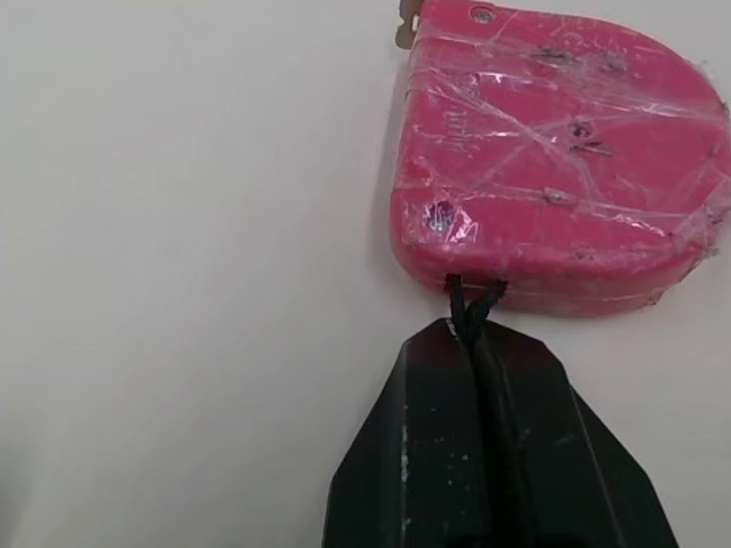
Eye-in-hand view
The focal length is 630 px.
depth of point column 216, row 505 Around 9.0 cm.
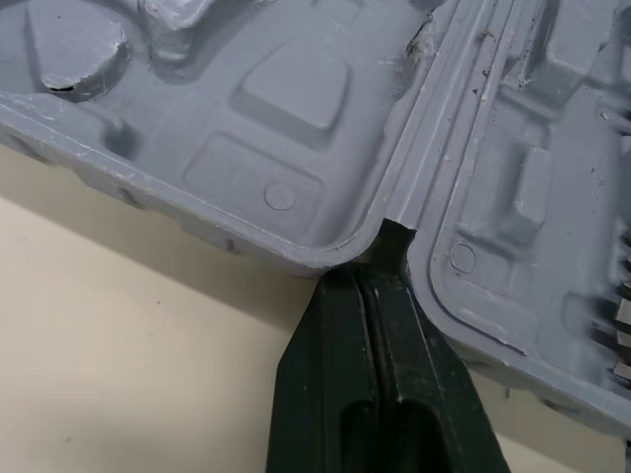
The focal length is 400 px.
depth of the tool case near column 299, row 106 Around 10.7 cm.
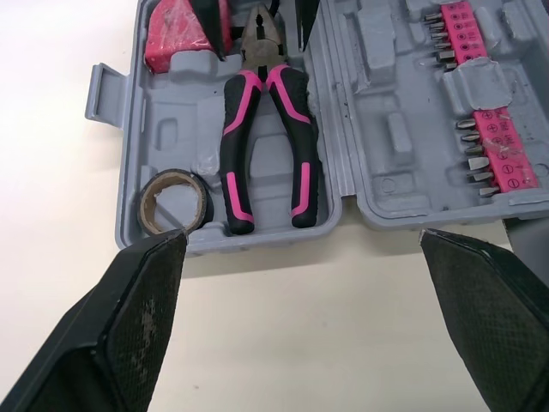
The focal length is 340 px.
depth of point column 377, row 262 Around 17.2 cm.
